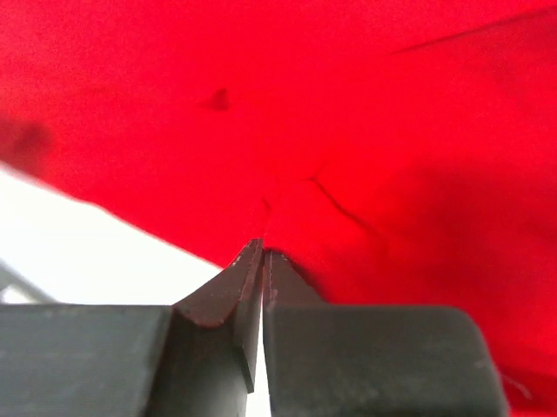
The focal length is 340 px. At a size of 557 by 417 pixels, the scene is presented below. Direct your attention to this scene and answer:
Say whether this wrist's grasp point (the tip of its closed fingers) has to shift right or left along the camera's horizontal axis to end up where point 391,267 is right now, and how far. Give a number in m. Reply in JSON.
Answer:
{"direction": "right", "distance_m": 0.055}

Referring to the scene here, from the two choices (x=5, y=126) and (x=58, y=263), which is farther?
(x=58, y=263)

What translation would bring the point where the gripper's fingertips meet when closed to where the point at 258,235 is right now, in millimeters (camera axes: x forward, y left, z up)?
(26, 4, 5)

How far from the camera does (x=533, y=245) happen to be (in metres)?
0.12

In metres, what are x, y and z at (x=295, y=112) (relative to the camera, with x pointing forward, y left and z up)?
(0.145, -0.007, 0.043)

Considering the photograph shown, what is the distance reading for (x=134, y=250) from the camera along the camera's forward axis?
23.8cm

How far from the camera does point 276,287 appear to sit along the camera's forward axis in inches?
3.66

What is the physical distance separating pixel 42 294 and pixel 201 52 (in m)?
0.30

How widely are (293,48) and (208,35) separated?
41 millimetres

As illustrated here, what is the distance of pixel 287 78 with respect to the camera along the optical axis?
0.459 feet

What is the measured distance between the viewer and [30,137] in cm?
24.7

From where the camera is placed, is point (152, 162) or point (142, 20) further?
point (152, 162)

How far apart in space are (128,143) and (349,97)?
13.2 centimetres

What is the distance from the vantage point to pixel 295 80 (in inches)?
5.46

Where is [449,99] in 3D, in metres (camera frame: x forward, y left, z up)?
(0.119, -0.060, 0.040)

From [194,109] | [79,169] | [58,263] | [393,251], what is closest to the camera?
[393,251]

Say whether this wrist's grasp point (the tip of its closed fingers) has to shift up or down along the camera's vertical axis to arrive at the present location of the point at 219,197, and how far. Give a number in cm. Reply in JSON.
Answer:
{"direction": "up", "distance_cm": 2.5}

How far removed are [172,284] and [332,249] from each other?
0.13m

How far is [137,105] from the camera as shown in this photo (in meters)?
0.18

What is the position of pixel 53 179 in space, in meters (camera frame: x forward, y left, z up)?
(0.239, 0.159, 0.024)

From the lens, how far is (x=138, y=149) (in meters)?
0.20

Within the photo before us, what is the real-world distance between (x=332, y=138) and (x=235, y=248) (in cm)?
8.1

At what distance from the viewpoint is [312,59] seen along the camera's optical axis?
132mm

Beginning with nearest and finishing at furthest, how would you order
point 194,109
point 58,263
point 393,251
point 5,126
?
point 393,251 < point 194,109 < point 5,126 < point 58,263

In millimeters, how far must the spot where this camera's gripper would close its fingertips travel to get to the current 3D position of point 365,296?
52

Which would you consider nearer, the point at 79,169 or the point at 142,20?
the point at 142,20
